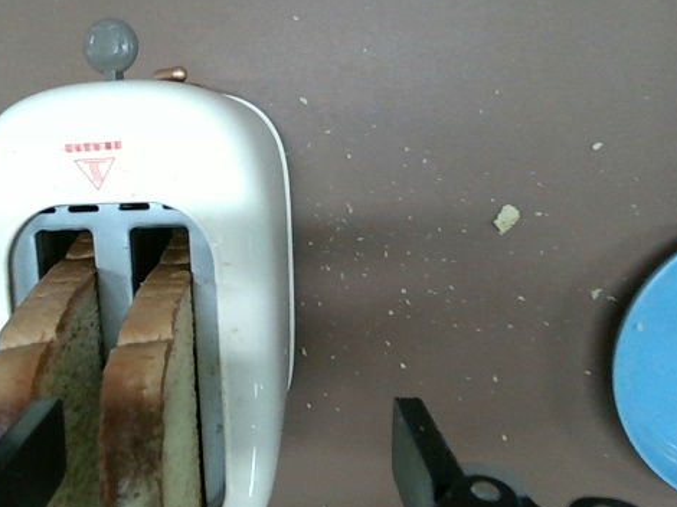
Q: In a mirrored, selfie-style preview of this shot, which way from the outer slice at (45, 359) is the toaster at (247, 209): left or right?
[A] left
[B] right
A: [A]
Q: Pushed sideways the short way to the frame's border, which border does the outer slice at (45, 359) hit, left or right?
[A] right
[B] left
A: [B]
